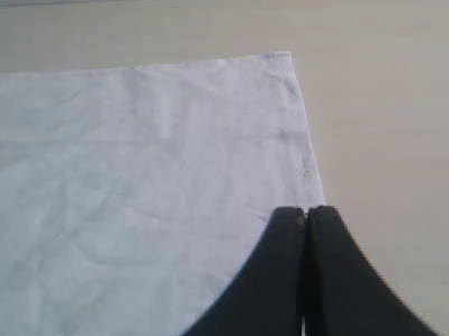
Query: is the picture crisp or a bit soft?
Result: a bit soft
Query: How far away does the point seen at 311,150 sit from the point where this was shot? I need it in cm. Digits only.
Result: 42.2
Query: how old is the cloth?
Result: i can't tell how old it is from a photo.
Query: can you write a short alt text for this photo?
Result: a pale, slightly wrinkled cloth lies flat on a light tabletop, with dark gripper fingers at the bottom edge.
